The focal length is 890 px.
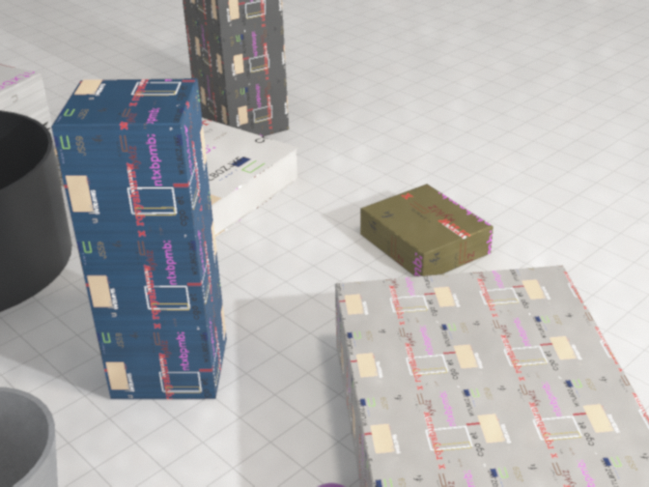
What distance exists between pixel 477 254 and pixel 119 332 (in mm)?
292

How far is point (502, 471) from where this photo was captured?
447mm

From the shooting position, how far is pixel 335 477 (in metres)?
0.517

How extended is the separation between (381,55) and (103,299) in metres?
0.622

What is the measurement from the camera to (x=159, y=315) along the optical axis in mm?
537

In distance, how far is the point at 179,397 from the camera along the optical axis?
0.574m

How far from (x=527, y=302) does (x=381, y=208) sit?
18.7 cm

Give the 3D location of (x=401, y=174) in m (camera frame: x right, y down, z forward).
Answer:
(0.071, -0.064, 0.817)

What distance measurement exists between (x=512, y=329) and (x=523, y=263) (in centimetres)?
16.3

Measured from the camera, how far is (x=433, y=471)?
1.471ft

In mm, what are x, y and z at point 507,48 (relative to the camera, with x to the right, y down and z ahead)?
(221, -235, 1067)

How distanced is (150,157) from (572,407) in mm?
266

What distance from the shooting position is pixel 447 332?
539mm

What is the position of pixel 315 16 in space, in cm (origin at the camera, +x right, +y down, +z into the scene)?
(-1.2, -30.2, 117.9)

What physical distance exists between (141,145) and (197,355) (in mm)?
147

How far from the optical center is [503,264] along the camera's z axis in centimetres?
69.3

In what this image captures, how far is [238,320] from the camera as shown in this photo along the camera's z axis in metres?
0.643

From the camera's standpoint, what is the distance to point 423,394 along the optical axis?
1.622ft

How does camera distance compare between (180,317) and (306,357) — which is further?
(306,357)
